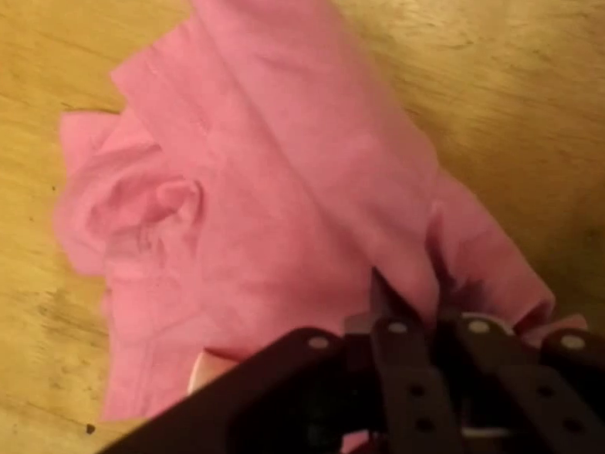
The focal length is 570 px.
z offset the point at [59, 160] from the point at [520, 33]:
5.0 cm.
estimated depth of the point at [286, 348]:
11.8 cm.
closer to camera (the point at [441, 132] vs the point at [5, 144]):
The point at [441, 132].
